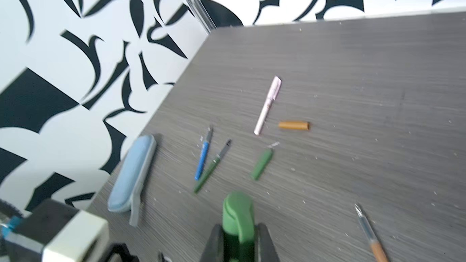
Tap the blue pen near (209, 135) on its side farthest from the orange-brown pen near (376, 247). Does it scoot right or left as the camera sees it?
right
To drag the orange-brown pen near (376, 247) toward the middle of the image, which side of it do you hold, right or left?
left
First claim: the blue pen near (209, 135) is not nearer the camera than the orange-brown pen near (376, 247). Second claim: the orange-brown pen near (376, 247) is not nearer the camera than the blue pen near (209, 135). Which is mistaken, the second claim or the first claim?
the second claim
